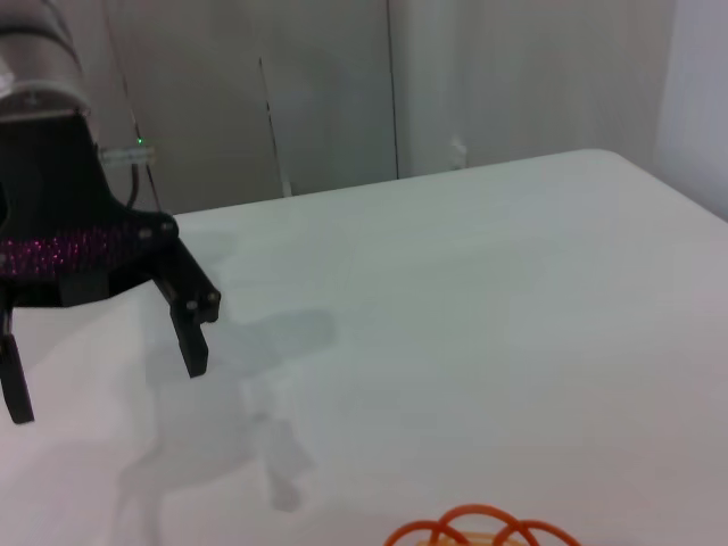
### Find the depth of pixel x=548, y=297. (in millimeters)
about 526 mm

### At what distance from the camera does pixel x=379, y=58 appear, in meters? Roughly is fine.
about 1.82 m

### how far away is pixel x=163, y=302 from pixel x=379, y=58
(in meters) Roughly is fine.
about 1.42 m

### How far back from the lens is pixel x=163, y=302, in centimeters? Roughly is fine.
about 54 cm

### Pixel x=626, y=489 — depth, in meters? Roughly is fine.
about 0.37 m

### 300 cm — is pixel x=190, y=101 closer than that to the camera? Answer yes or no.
yes

